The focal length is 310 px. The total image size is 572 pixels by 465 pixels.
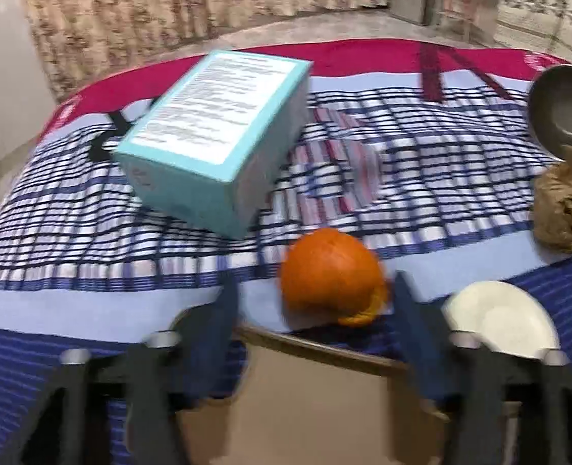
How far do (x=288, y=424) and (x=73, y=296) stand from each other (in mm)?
121

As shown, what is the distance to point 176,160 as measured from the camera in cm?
12.9

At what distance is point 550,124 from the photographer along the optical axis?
0.170 m

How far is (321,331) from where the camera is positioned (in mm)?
128

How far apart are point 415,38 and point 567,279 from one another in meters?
2.257

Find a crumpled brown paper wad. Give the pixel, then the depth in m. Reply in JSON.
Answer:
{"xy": [560, 209], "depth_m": 0.121}

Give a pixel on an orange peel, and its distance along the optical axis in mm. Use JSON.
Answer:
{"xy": [330, 275], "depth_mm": 110}

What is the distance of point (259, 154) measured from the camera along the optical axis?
0.467 feet

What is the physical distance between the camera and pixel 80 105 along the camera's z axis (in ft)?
0.834

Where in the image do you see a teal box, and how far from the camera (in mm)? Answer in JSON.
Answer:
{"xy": [217, 138], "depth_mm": 135}

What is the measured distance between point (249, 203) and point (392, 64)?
198 millimetres

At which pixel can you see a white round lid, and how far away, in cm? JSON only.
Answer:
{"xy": [501, 319], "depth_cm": 10.2}

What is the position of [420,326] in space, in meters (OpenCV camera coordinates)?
(0.037, 0.027, 0.081)

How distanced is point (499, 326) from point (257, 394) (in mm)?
99

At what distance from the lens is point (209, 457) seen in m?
0.098

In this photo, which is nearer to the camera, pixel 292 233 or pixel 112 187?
pixel 292 233

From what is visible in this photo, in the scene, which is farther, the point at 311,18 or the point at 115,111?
the point at 311,18

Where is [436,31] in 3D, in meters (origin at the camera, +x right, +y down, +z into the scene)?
(1.156, -1.549, 1.881)

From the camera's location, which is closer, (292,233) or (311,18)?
(292,233)

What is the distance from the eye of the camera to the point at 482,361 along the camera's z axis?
0.062 metres

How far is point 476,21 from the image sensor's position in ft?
5.523
